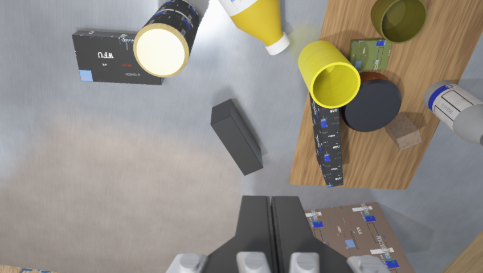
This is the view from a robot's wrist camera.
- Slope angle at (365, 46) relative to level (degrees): 0 degrees
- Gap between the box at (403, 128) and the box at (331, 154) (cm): 8.4 centimeters
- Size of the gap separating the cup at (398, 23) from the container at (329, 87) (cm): 4.8 centimeters
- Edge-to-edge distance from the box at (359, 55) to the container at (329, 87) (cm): 1.4 centimeters
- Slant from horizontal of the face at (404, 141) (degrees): 0 degrees
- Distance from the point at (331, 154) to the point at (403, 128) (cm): 12.0 centimeters
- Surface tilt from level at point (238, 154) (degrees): 0 degrees
